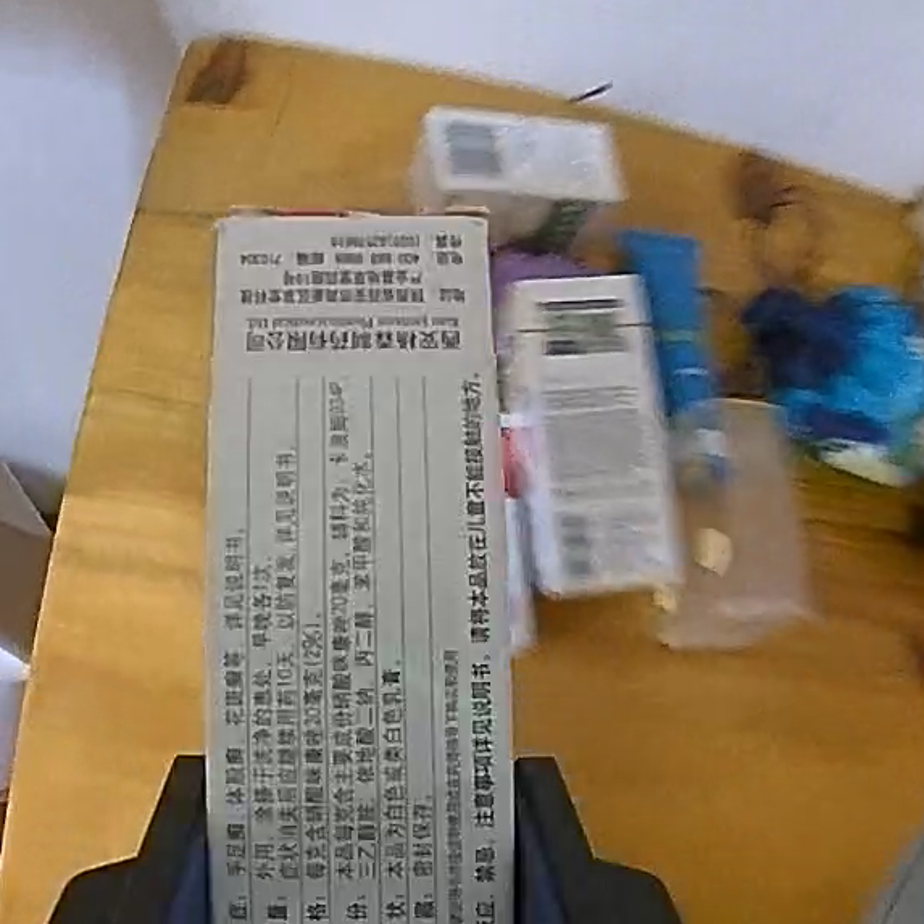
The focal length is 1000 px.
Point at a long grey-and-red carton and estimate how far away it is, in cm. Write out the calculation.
Location: (357, 620)
Edges: (207, 761), (511, 761)
Size in the image = 511 − 207 = 304 px
Actual size ≈ 3.3 cm
Distance = focal length × actual size / size in the image = 1000 × 3.3 / 304 = 10.9 cm
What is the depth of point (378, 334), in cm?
11.8
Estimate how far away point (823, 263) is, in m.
0.343
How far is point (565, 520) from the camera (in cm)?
26.8
